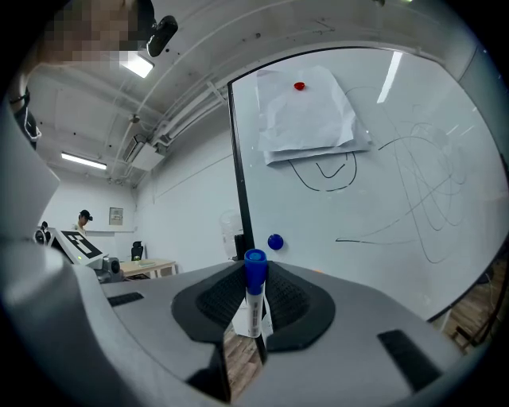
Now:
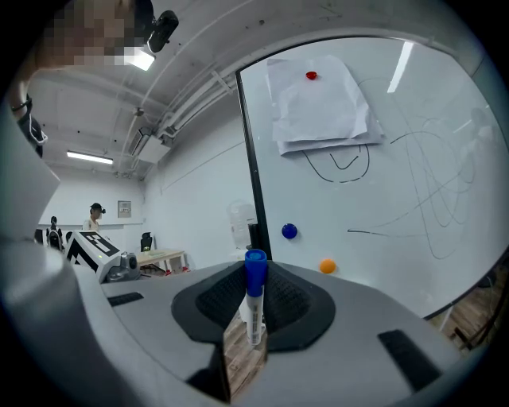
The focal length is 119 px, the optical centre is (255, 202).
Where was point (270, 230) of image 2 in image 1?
[255, 241]
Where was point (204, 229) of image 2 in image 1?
[196, 239]
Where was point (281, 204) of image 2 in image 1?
[267, 214]
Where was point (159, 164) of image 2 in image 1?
[152, 172]
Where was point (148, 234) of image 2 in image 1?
[139, 243]
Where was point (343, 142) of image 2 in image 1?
[329, 151]
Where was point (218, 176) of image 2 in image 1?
[211, 185]
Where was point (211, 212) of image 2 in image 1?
[203, 222]
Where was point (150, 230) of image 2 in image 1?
[141, 239]
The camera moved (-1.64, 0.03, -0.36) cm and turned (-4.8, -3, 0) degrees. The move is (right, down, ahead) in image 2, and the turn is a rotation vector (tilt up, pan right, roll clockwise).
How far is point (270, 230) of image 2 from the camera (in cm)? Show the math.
In image 1: (255, 241)
Lens distortion: small
With the camera's turn undone = (255, 241) rotated by (4.8, 3, 0) degrees = (261, 230)
Shift in x = 261 − 270 = -9 px, too small to triangulate
Depth by eye ≈ 24.6 cm
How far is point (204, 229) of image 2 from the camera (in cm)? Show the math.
In image 1: (196, 239)
Lens distortion: too large to triangulate
Depth by eye ≈ 168.6 cm
